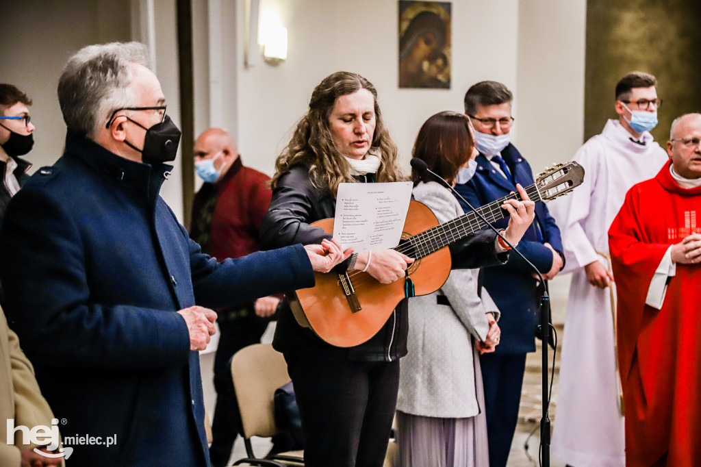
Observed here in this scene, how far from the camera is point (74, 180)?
5.15 feet

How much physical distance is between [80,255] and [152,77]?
491mm

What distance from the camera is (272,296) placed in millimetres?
4082

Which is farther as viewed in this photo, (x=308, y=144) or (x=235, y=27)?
(x=235, y=27)

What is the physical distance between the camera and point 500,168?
3.34m

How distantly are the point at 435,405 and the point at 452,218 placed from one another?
0.75m

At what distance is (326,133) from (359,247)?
1.48 ft

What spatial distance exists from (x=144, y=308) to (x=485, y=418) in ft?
6.33

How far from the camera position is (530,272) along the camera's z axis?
3219 mm

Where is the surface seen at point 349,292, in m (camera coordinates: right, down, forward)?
(0.00, 0.20, 2.35)

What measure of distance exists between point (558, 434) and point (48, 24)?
445 centimetres

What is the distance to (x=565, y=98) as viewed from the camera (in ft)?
23.5

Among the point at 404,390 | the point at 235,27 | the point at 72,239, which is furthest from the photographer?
the point at 235,27

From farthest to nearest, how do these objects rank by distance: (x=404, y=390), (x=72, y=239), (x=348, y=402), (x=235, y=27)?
(x=235, y=27) > (x=404, y=390) > (x=348, y=402) > (x=72, y=239)

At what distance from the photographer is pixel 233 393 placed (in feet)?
9.52

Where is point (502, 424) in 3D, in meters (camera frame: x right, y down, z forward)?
(0.71, 0.89, 3.24)

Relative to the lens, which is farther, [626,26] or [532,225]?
[626,26]

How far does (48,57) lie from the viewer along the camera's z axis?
16.4 feet

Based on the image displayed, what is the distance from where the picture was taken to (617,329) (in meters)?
3.42

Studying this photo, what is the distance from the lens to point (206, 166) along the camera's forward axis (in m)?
4.41

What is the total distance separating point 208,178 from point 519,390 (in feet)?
7.70

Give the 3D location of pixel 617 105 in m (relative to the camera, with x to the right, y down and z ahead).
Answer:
(1.57, -0.75, 4.06)

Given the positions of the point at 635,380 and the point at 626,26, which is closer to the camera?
the point at 635,380
